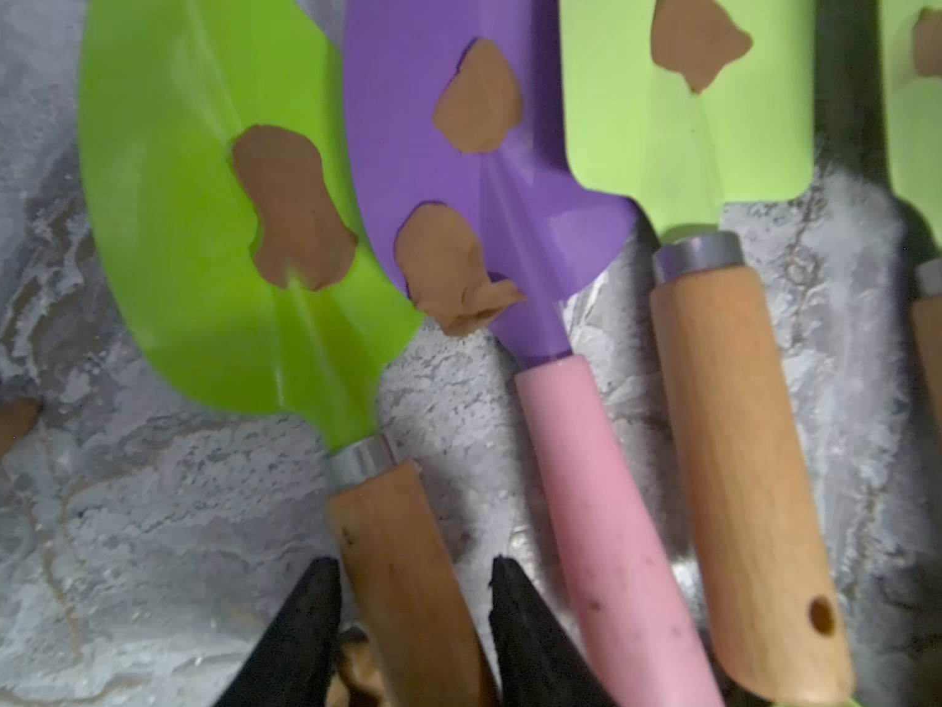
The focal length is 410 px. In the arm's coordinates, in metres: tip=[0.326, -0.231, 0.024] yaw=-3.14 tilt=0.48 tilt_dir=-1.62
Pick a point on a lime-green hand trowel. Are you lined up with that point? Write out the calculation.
Lime-green hand trowel: pixel (196, 70)
Spot straight below the gripper: (420, 585)
Offset right in the picture ≈ -0.050 m
Offset up in the picture ≈ 0.109 m
Picture right, in the arm's axes = (cos(yaw), sin(yaw)) = (cos(-3.14), sin(-3.14)) = (-1.000, -0.002)
Picture up, in the arm's axes = (-sin(yaw), cos(yaw)) = (0.002, -1.000)
Move = offset right × picture right + offset up × picture up = -0.050 × (-1.000, -0.002) + 0.109 × (0.002, -1.000) = (0.050, -0.109) m
New position = tip + move = (0.326, -0.231) + (0.050, -0.109) = (0.376, -0.340) m
Distance to move = √(0.050² + (-0.109)²) = 0.120 m
Lined up (within 0.02 m)? 0.120 ≥ 0.02, so no
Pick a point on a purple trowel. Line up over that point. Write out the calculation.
Purple trowel: pixel (554, 230)
Spot straight below the gripper: (420, 585)
Offset right in the picture ≈ 0.034 m
Offset up in the picture ≈ 0.079 m
Picture right, in the arm's axes = (cos(yaw), sin(yaw)) = (cos(-3.14), sin(-3.14)) = (-1.000, -0.002)
Picture up, in the arm's axes = (-sin(yaw), cos(yaw)) = (0.002, -1.000)
Move = offset right × picture right + offset up × picture up = 0.034 × (-1.000, -0.002) + 0.079 × (0.002, -1.000) = (-0.034, -0.079) m
New position = tip + move = (0.326, -0.231) + (-0.034, -0.079) = (0.292, -0.310) m
Distance to move = √((-0.034)² + (-0.079)²) = 0.086 m
Already lined up (within 0.02 m)? 0.086 ≥ 0.02, so no
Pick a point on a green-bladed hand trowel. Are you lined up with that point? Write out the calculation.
Green-bladed hand trowel: pixel (685, 150)
Spot straight below the gripper: (420, 585)
Offset right in the picture ≈ 0.065 m
Offset up in the picture ≈ 0.096 m
Picture right, in the arm's axes = (cos(yaw), sin(yaw)) = (cos(-3.14), sin(-3.14)) = (-1.000, -0.002)
Picture up, in the arm's axes = (-sin(yaw), cos(yaw)) = (0.002, -1.000)
Move = offset right × picture right + offset up × picture up = 0.065 × (-1.000, -0.002) + 0.096 × (0.002, -1.000) = (-0.065, -0.096) m
New position = tip + move = (0.326, -0.231) + (-0.065, -0.096) = (0.261, -0.327) m
Distance to move = √((-0.065)² + (-0.096)²) = 0.116 m
Lined up (within 0.02 m)? 0.116 ≥ 0.02, so no
